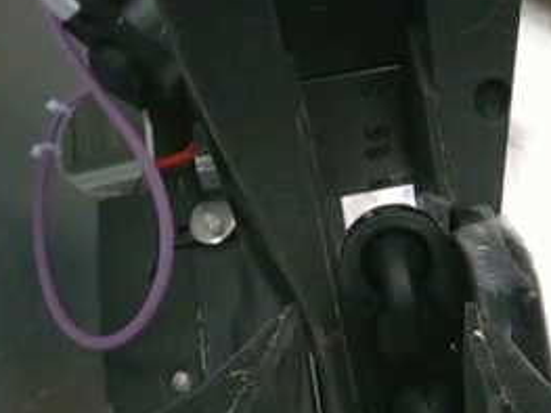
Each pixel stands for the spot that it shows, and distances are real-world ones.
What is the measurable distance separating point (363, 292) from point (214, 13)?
0.063 meters

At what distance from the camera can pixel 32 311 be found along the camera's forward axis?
0.549 metres

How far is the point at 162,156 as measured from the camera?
55.9cm

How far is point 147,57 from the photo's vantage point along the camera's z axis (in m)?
0.453

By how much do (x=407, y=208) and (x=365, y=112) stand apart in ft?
0.141

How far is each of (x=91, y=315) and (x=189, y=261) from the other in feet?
0.229

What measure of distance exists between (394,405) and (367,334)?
1.6cm

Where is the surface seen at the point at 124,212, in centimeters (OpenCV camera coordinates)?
(-9.6, 0.4, 56.0)

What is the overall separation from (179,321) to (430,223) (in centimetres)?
36.6

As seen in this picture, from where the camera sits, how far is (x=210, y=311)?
1.684 feet

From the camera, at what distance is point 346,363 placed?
0.579 ft

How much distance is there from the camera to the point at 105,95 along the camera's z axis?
0.512m

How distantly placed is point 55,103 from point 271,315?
22.9 cm

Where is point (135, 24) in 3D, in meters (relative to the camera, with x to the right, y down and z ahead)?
(-0.071, -0.094, 0.446)

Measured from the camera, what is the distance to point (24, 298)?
55.5 centimetres

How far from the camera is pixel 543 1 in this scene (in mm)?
545

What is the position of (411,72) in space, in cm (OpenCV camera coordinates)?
(3.0, -3.0, 18.0)

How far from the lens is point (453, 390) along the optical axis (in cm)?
16.7
